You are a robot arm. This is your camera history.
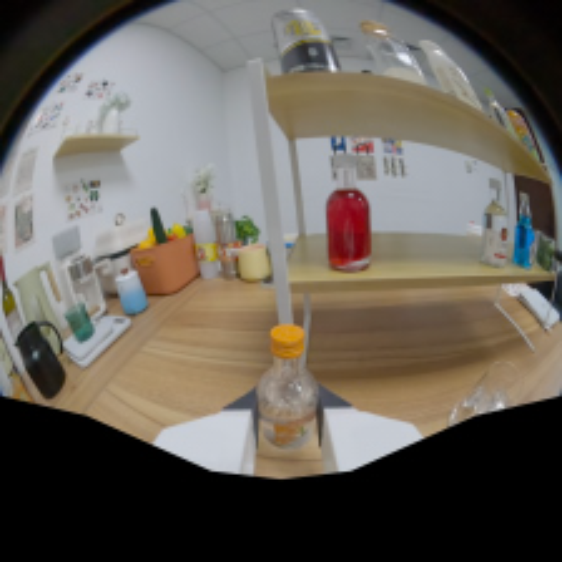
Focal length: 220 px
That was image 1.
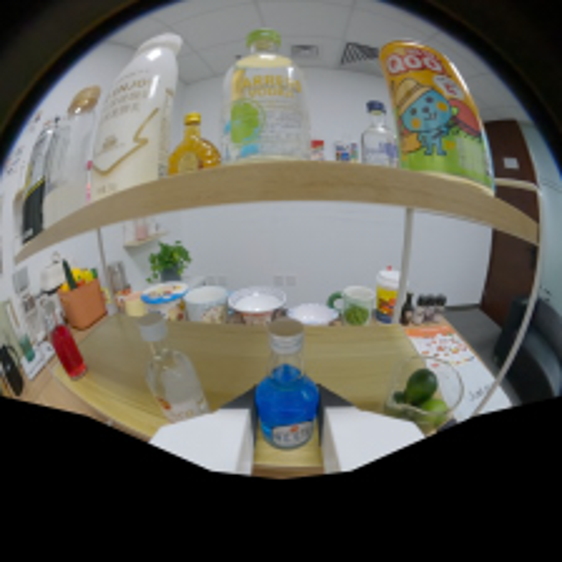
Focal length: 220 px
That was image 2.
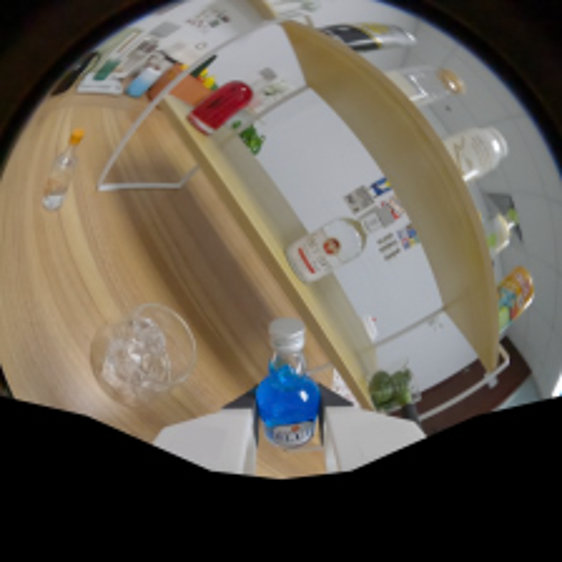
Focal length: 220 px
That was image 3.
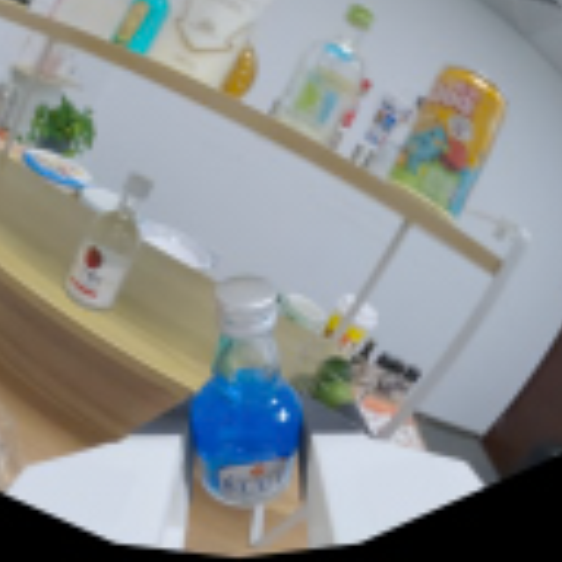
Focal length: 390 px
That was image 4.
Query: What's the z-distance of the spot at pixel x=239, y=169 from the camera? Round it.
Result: 1.98 m.
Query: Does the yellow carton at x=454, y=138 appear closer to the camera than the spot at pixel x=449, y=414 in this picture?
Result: Yes.
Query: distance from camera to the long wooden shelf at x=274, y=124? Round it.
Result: 0.19 m.
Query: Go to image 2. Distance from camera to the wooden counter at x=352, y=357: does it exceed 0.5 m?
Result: No.
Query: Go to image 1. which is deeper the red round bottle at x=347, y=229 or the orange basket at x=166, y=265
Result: The orange basket.
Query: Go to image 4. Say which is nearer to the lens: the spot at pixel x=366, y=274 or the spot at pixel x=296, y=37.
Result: The spot at pixel x=296, y=37.
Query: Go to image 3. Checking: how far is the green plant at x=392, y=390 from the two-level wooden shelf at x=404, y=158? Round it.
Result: 0.25 m.
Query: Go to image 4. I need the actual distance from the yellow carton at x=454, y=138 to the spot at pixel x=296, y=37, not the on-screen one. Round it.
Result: 1.96 m.
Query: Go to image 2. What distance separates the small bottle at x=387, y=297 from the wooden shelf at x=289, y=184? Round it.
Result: 0.55 m.
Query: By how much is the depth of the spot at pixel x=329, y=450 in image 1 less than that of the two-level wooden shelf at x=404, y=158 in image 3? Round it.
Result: 0.12 m.
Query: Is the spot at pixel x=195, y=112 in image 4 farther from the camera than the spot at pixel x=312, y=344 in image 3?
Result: Yes.
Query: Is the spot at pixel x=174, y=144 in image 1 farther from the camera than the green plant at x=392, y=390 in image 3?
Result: Yes.
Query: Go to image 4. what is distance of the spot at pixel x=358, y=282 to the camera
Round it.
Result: 2.18 m.
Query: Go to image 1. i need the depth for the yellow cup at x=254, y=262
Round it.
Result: 0.59 m.
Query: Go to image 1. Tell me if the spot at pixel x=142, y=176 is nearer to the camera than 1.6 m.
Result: Yes.
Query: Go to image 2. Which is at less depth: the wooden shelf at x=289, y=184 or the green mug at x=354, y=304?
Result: The wooden shelf.
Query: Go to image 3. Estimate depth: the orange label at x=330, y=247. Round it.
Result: 0.17 m.
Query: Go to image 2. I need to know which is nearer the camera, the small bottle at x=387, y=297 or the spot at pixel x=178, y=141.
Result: The small bottle at x=387, y=297.
